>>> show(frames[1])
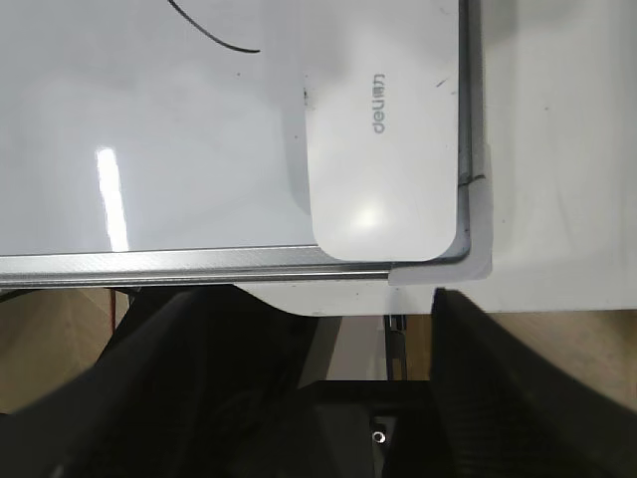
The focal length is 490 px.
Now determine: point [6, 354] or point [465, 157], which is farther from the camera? point [6, 354]
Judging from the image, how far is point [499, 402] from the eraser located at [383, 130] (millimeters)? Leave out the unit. 132
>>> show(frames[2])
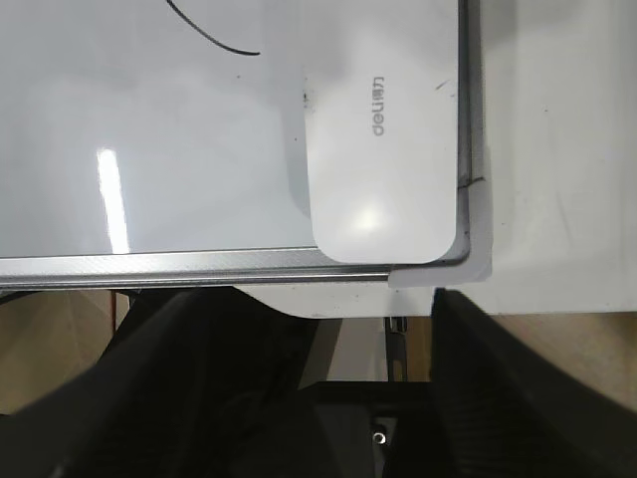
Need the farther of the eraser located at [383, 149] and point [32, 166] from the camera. point [32, 166]
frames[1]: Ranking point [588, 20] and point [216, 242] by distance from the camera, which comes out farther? point [216, 242]
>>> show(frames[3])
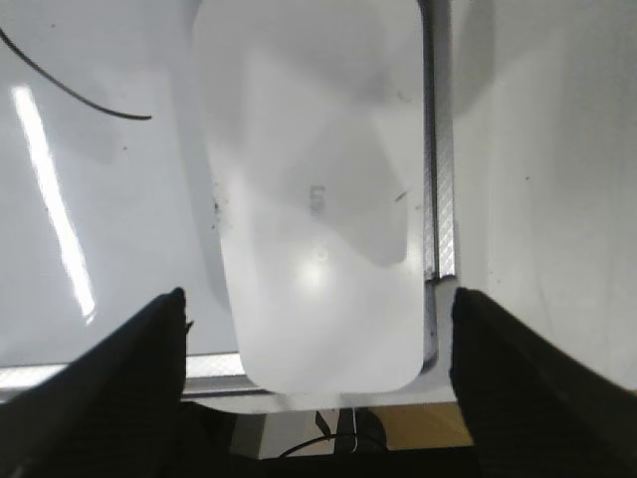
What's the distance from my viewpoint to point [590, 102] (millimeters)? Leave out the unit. 167
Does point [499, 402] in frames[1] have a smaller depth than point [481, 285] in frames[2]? Yes
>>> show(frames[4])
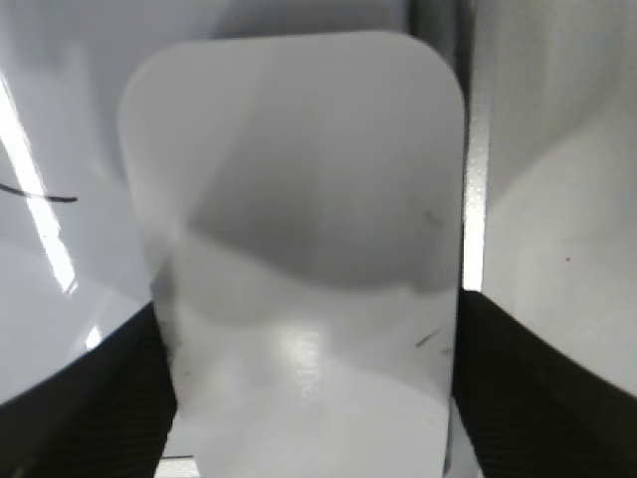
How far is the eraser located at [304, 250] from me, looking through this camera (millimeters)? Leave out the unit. 95
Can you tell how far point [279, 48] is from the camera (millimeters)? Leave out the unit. 86
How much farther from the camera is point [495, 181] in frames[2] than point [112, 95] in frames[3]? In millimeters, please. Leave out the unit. 64
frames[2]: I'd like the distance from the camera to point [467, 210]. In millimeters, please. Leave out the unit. 225
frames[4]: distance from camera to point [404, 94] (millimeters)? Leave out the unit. 87
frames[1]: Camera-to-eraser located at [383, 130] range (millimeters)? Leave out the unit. 197
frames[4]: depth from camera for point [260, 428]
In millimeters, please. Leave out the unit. 114
